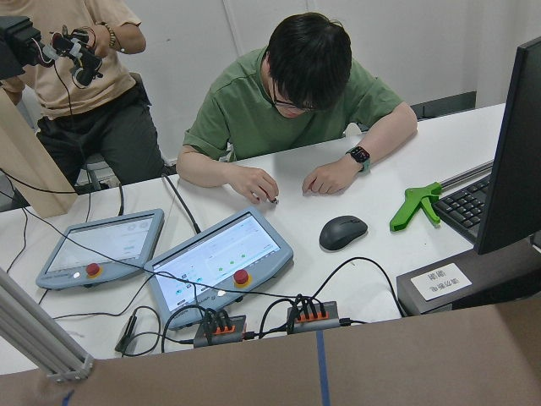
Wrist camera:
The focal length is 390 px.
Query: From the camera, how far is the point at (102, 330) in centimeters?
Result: 82.5 cm.
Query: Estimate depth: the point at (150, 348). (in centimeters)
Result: 74.8 cm.
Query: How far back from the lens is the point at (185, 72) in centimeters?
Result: 223.9 cm.
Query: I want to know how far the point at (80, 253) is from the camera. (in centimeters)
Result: 99.8 cm.
